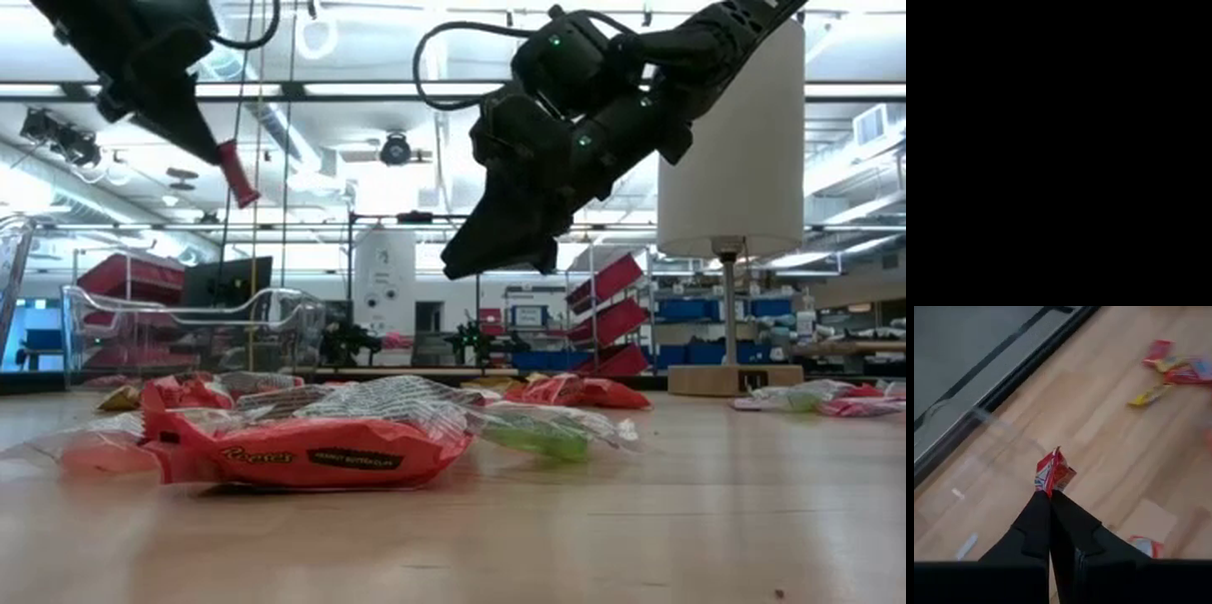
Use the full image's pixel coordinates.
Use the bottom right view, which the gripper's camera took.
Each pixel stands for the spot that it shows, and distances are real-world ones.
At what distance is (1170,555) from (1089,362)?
309 mm

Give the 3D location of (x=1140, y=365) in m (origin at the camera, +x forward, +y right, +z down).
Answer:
(0.441, 0.118, -0.138)

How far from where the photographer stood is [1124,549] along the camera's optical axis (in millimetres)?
64

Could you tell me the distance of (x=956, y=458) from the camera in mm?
379

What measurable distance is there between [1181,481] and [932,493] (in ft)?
1.055

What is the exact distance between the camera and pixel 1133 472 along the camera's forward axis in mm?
351

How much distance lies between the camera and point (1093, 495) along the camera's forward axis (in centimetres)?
33.9

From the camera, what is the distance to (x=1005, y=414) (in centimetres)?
41.4

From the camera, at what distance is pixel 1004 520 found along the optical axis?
0.329 meters

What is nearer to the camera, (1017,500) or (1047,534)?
(1047,534)

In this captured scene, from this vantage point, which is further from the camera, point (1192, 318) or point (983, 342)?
point (983, 342)

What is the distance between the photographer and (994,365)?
1.731 m

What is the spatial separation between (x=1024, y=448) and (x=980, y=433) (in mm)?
78

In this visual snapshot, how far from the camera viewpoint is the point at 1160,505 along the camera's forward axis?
1.078ft

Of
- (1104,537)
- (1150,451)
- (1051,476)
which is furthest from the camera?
(1150,451)

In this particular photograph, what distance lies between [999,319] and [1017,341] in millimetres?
323

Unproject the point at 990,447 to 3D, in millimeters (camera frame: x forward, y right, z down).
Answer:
(385, -107, -12)
